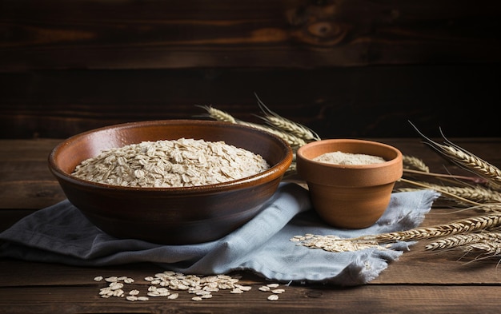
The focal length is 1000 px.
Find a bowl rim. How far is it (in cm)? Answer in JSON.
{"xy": [194, 188], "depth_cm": 90.6}
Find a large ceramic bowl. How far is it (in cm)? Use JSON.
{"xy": [171, 201], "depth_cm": 90.8}
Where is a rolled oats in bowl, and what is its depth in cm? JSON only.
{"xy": [171, 164], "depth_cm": 96.7}
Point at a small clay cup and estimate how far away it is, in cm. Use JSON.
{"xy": [350, 181], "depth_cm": 98.9}
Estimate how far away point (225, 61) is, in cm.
144.4
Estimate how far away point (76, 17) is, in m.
1.423
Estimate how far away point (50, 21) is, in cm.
142.7
